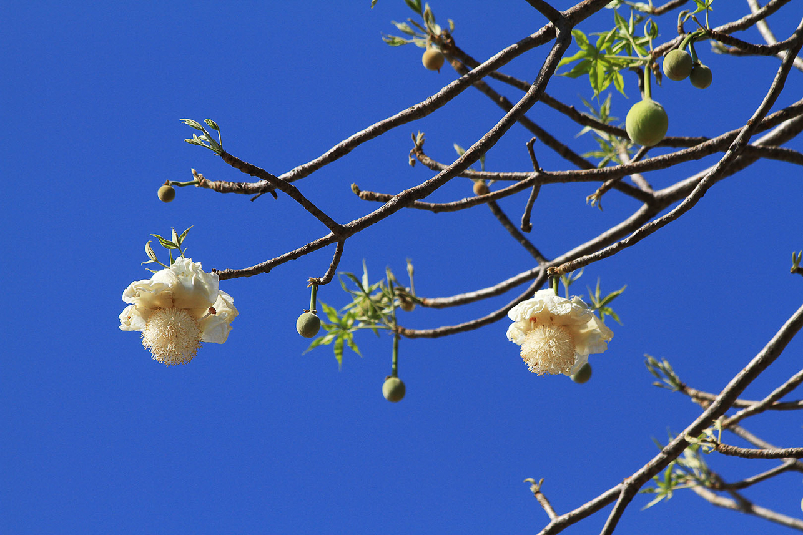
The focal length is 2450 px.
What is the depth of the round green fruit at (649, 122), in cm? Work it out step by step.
Edges: (646, 98), (646, 146)
Actual span ≈ 5.8 cm
Apparent span = 146 − 98 = 48 px
Distance = focal length × actual span ÷ apparent span = 2450 × 5.8 ÷ 48 = 296.0 cm
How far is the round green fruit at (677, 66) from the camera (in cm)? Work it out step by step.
Edges: (677, 49), (677, 80)
Actual span ≈ 3.9 cm
Apparent span = 80 − 49 = 31 px
Distance = focal length × actual span ÷ apparent span = 2450 × 3.9 ÷ 31 = 308.2 cm
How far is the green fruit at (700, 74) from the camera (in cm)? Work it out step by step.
Edges: (700, 62), (700, 89)
Actual span ≈ 3.4 cm
Apparent span = 89 − 62 = 27 px
Distance = focal length × actual span ÷ apparent span = 2450 × 3.4 ÷ 27 = 308.5 cm
